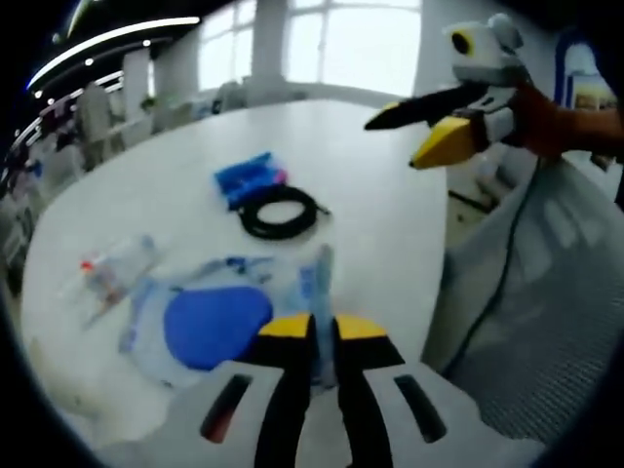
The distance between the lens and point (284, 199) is three hundred seven millimetres.
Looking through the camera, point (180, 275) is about one hundred seventy-four millimetres away.
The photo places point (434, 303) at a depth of one hundred eighty-five millimetres.
